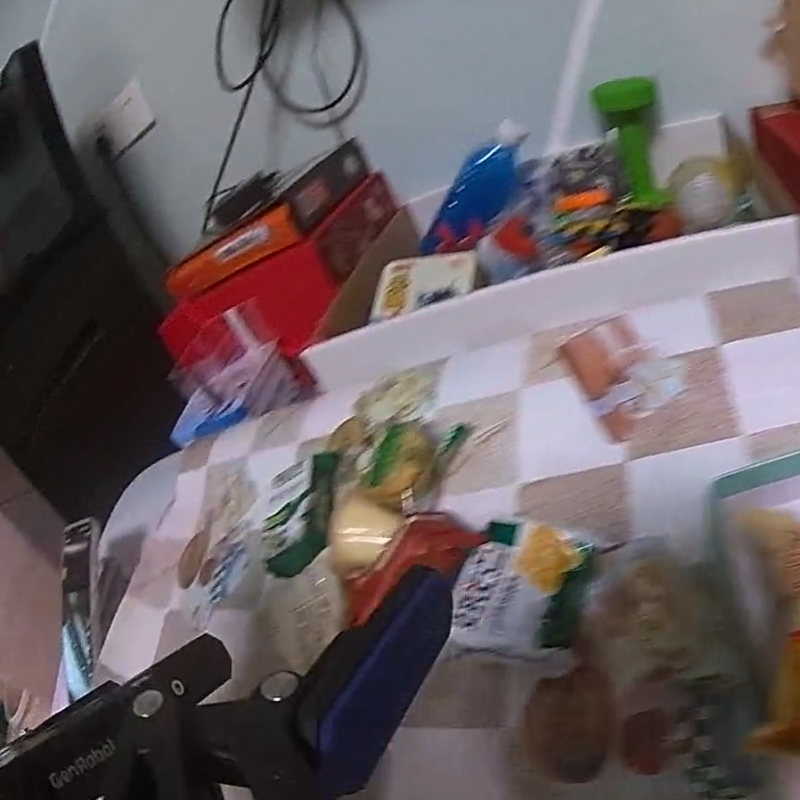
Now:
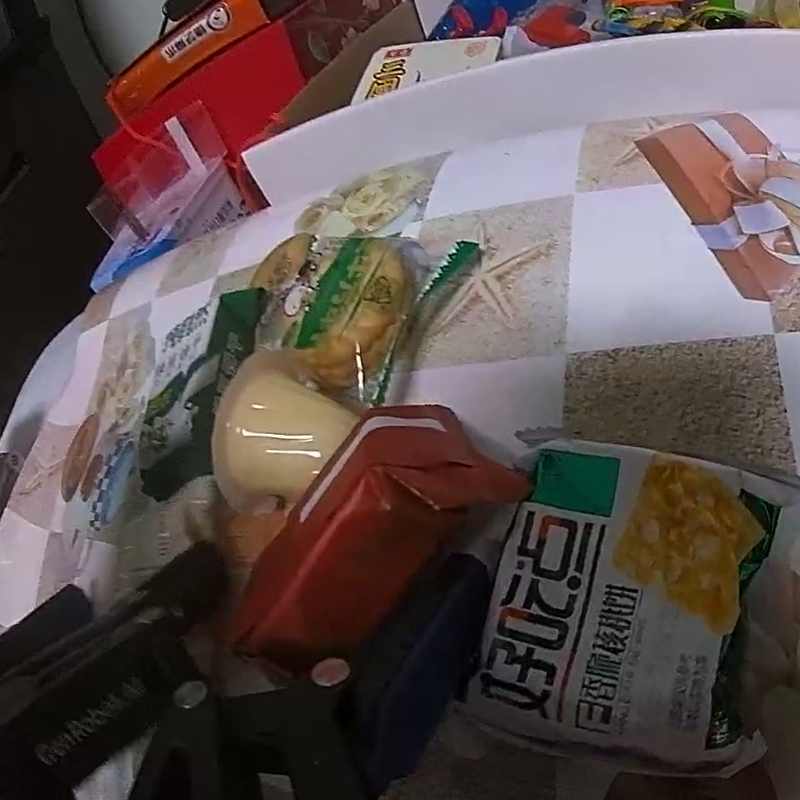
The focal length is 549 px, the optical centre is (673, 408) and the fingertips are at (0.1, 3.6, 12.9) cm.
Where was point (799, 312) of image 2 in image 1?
[639, 447]
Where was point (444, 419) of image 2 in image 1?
[446, 514]
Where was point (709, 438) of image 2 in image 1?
[588, 520]
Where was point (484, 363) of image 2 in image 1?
[475, 491]
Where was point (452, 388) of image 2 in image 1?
[458, 505]
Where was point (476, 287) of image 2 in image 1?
[468, 449]
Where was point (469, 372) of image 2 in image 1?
[467, 497]
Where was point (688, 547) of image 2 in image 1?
[543, 559]
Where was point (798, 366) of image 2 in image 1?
[636, 478]
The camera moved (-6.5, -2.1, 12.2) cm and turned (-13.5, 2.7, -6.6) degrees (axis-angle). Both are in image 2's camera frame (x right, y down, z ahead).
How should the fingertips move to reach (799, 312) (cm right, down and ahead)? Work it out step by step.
In image 1: (639, 447)
Lens distortion: small
Without the rotation = (639, 447) rotated by (13.5, -2.7, 6.6) degrees = (616, 311)
Disparity in x = 616 - 799 = -183 px
Pixels from centre = 616 - 673 = -57 px
Depth = (focal length * move right - pixels from centre * move ahead) / disparity = (549 * (-6.5) - (-57) * 12.2) / (-183) = (-3568.5 - (-695.4)) / (-183) = -2873.1 / (-183) = 15.7 cm
Right of the camera = (x - centre x) * depth / focal length = (799 - 673) * 15.7 / 549 = 3.6 cm
Down from the camera = (y - centre y) * depth / focal length = (312 - 408) * 15.7 / 549 = -2.7 cm
Offset = (right, down, depth) - fingertips = (3.6, -2.7, 15.7) - (0.1, 3.6, 12.9) = (3.5, -6.3, 2.8) cm
Between the fingers? no
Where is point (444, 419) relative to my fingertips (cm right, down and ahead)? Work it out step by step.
In image 1: (446, 514)
Lens distortion: too large to triangulate
Depth ≈ 13.1 cm
Right of the camera ≈ -5.8 cm
Down from the camera ≈ 0.3 cm
Offset = (right, down, depth) - fingertips = (-5.8, 0.3, 13.1) - (0.1, 3.6, 12.9) = (-5.9, -3.3, 0.2) cm
Between the fingers? no
